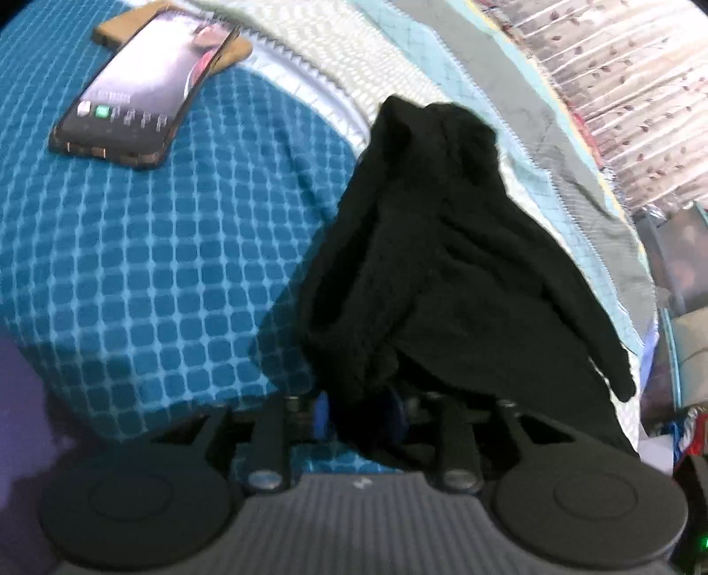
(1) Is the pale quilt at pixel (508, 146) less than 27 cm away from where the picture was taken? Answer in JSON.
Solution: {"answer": false}
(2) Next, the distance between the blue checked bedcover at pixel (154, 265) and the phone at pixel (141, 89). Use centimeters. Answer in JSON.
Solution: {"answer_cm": 11}
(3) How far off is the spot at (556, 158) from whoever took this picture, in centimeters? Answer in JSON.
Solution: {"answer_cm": 56}
